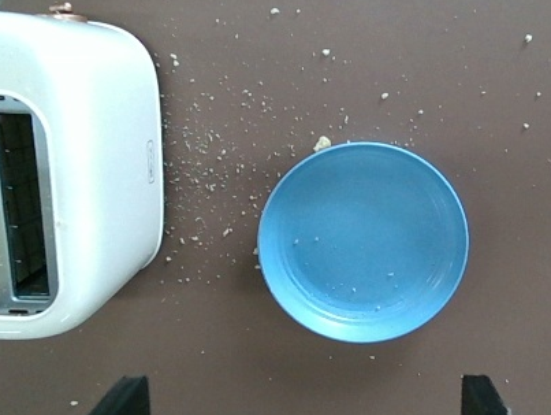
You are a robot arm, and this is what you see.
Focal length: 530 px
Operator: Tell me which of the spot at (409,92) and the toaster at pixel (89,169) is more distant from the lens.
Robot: the spot at (409,92)
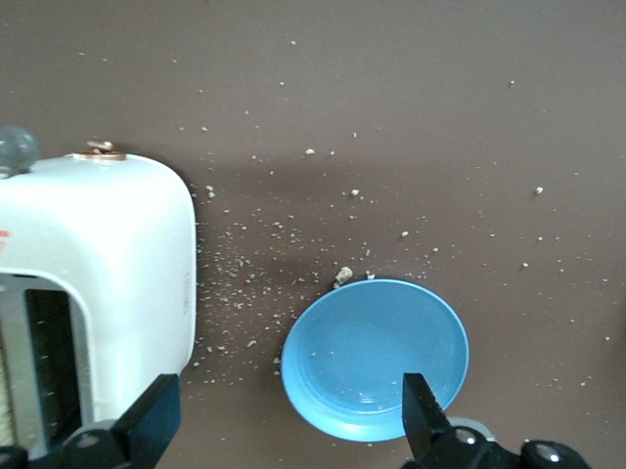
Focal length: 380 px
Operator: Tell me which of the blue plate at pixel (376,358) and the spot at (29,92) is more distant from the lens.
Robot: the blue plate at pixel (376,358)
